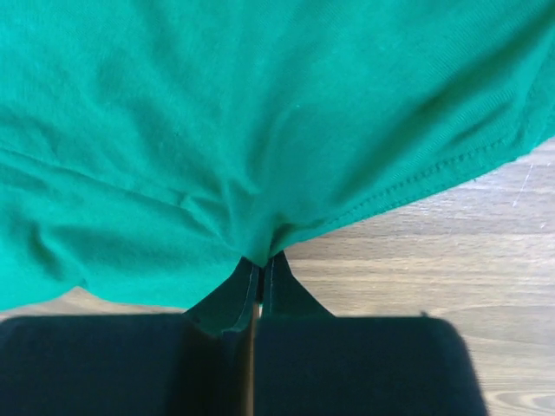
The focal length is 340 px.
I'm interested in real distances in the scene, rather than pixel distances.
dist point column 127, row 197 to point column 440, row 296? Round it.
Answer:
Roughly 0.15 m
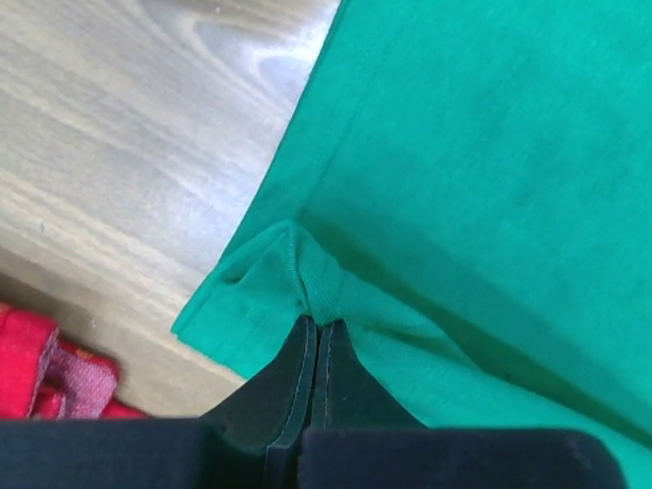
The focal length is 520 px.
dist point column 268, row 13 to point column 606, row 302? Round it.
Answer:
Roughly 0.17 m
